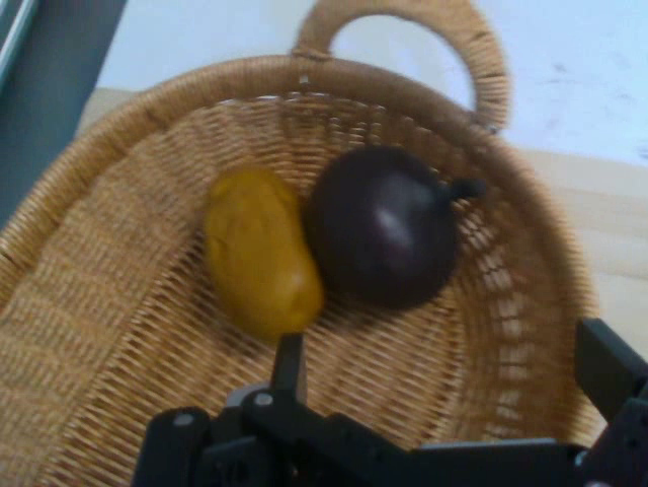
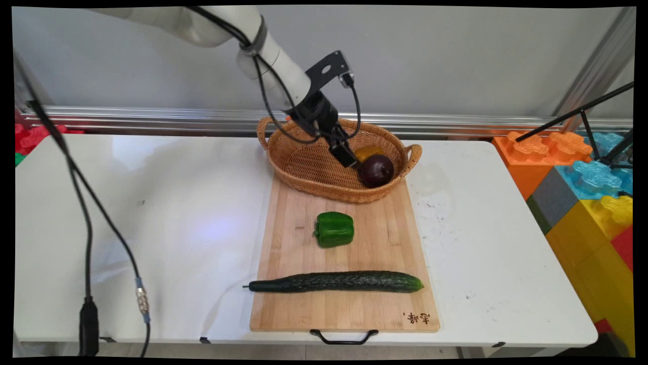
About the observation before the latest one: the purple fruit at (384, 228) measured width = 75 millimeters
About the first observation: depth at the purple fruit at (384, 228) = 270 millimeters
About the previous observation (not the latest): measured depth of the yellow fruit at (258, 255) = 281 millimeters
